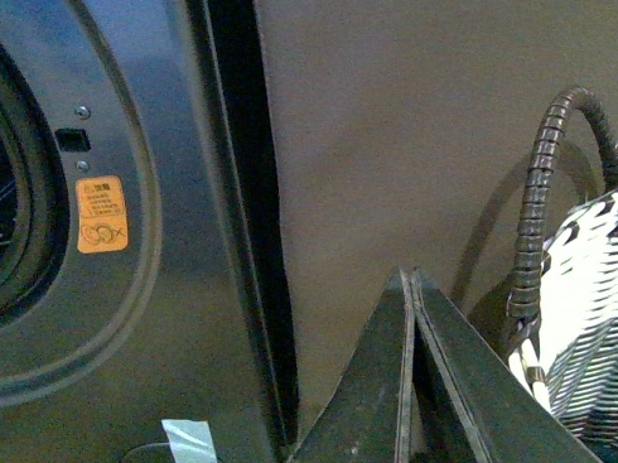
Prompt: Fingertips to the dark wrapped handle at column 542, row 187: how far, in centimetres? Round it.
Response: 12 centimetres from the fingertips.

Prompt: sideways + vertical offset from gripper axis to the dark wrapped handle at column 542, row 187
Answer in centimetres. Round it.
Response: Shift 7 centimetres to the right and 4 centimetres down.

